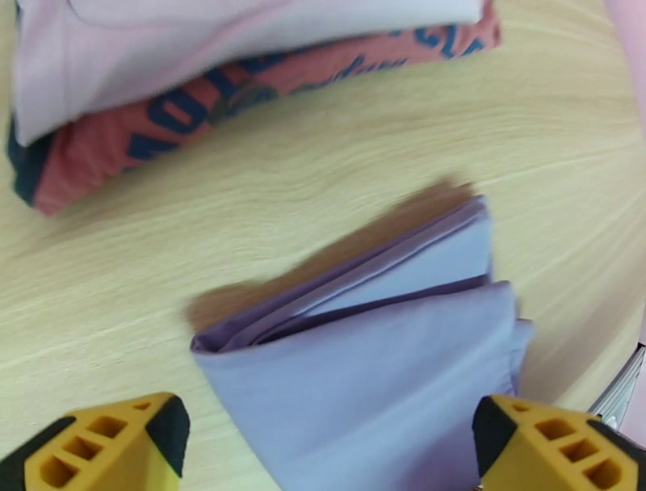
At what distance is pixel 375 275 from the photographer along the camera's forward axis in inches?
6.80

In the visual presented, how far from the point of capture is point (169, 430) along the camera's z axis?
0.079 meters

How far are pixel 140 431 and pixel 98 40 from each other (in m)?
0.138

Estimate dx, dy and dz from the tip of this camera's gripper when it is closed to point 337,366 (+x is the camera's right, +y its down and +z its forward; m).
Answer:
(0.004, 0.012, 0.084)

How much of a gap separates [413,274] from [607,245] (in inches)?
11.30

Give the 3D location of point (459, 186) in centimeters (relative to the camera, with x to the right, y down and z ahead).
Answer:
(8.4, -4.2, 20.0)

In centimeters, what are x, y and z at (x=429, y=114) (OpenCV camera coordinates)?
(6.2, -8.3, 18.6)

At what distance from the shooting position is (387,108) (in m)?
0.178

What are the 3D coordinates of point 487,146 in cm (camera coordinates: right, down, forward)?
(10.8, -7.1, 20.2)

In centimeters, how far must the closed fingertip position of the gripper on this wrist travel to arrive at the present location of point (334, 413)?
10.2

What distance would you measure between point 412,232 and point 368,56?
10.1 cm

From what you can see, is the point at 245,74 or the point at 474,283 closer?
the point at 245,74

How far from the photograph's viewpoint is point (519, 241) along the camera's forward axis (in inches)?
8.81

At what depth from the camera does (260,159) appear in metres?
0.164

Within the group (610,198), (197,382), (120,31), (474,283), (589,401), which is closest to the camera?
(120,31)

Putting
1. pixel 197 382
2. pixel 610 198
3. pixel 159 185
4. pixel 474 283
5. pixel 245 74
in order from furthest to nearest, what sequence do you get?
pixel 610 198, pixel 474 283, pixel 197 382, pixel 159 185, pixel 245 74

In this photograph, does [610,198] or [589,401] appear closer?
[610,198]

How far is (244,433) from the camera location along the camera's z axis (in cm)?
17.4

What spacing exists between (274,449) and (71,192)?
18.3 cm

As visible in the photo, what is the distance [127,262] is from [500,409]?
17.3cm

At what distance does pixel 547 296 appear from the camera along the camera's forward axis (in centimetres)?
24.7

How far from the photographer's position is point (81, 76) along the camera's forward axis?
0.089 metres

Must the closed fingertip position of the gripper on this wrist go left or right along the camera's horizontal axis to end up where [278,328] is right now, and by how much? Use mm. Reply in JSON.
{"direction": "left", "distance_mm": 26}

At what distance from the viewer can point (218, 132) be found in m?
0.155

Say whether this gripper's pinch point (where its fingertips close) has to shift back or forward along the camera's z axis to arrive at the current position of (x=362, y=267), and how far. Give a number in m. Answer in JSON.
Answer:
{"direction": "forward", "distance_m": 0.086}

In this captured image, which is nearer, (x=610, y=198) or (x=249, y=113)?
(x=249, y=113)

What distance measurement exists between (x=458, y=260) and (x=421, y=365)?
0.066m
